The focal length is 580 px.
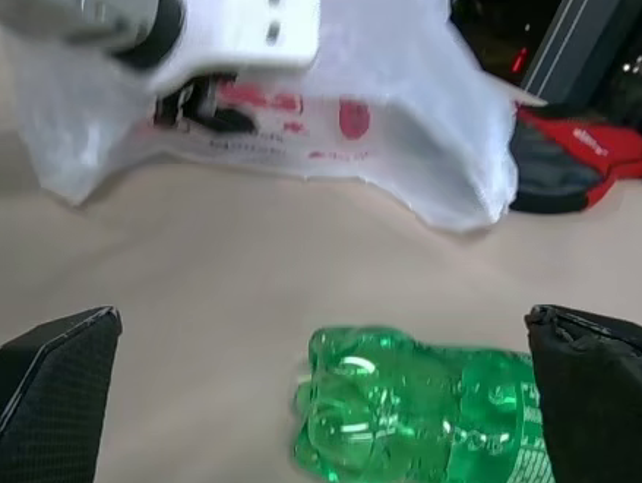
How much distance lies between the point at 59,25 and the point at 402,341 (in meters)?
0.180

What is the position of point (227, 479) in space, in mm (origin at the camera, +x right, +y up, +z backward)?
(-34, -87, -202)

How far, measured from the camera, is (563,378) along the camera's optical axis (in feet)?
0.296

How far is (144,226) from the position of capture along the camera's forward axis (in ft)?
1.031

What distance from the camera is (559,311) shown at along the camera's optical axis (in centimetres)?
9.6

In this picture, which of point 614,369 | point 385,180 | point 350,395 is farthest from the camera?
point 385,180

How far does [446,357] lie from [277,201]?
18.2 cm

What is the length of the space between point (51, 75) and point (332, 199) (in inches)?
7.33

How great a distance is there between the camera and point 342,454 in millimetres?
199

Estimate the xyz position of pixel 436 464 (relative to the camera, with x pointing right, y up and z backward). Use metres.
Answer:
(0.041, -0.079, -0.204)

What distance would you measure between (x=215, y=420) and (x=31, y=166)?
0.206 metres

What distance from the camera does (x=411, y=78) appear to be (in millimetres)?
389

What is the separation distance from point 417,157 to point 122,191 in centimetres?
19.6

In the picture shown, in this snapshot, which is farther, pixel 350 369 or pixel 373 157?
pixel 373 157

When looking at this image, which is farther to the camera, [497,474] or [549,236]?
[549,236]

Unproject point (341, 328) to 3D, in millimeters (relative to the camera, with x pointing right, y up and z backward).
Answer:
(8, -35, -228)

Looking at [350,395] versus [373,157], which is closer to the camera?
[350,395]

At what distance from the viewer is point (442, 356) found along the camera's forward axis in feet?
0.727

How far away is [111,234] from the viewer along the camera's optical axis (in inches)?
11.85

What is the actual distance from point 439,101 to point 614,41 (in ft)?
2.147

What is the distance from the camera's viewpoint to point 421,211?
1.308ft

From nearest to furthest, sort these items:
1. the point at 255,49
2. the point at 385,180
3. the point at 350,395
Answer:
the point at 350,395 < the point at 255,49 < the point at 385,180

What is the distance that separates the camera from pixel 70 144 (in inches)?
12.02
